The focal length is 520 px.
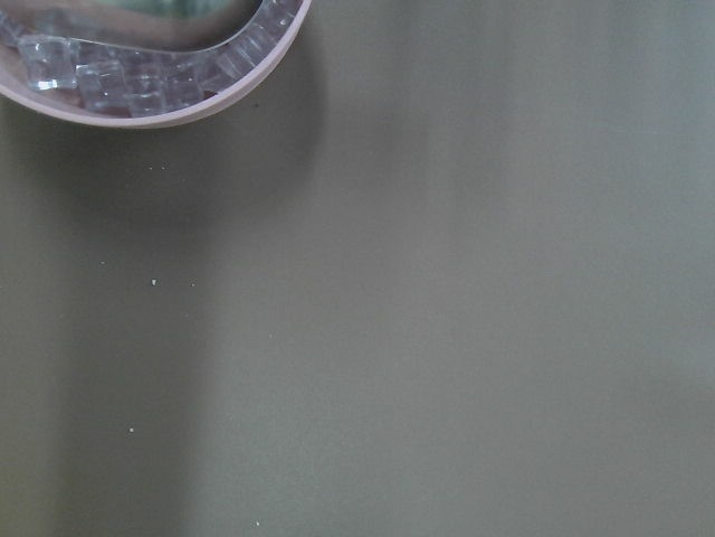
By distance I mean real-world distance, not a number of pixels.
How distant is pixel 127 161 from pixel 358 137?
14.9cm

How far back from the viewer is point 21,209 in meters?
0.327

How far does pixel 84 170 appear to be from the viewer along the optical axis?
12.96 inches

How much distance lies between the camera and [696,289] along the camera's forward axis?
0.362 meters

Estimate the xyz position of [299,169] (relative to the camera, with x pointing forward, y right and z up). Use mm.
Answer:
(339, -39, 64)

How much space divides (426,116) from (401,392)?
0.607 ft

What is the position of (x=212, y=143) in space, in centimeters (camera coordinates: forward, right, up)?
(33.5, -9.5, 8.0)

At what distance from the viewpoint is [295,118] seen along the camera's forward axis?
338 mm

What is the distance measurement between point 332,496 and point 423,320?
0.133m

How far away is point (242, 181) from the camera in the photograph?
337mm

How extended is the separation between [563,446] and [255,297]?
23.5 centimetres

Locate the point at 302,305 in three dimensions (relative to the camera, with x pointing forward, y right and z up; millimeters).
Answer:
(342, -38, -26)

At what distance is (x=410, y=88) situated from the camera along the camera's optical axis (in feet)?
1.126

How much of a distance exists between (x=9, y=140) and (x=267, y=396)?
9.11 inches

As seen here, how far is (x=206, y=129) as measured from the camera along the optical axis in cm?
33.4

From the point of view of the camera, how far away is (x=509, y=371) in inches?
13.92

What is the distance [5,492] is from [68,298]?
0.436 feet

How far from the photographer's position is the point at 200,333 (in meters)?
0.338
